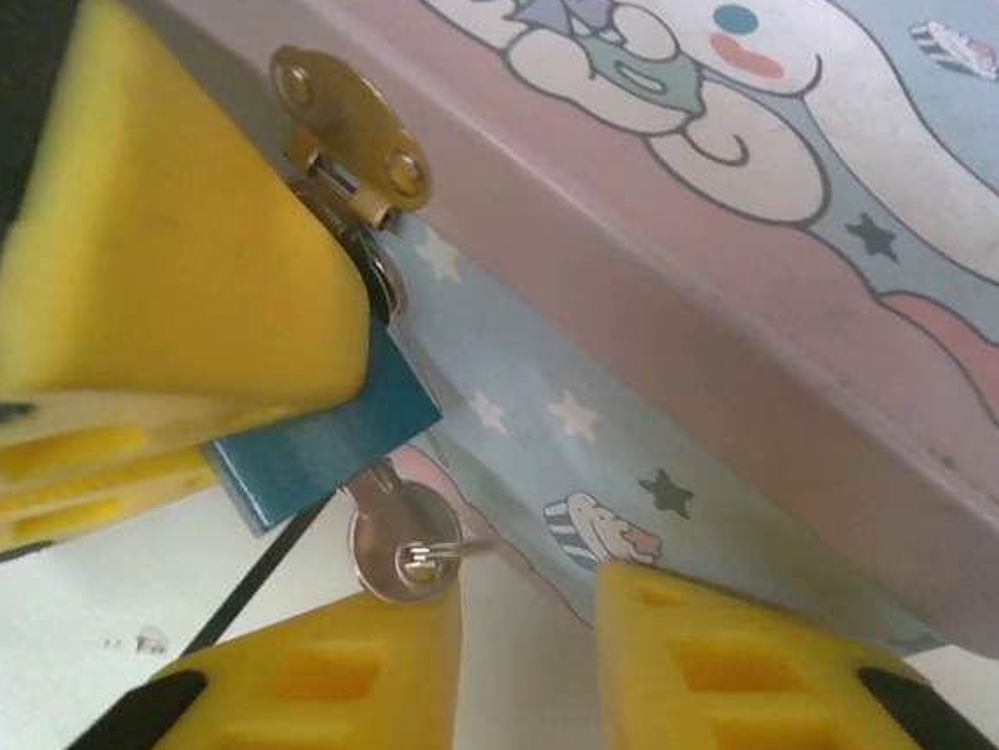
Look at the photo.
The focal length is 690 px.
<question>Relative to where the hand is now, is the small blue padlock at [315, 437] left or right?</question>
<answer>Left.</answer>
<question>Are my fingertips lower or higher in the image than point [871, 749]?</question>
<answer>Higher.</answer>
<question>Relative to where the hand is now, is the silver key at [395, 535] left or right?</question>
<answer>Left.</answer>
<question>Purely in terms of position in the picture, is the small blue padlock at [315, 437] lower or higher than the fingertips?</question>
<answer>Higher.</answer>
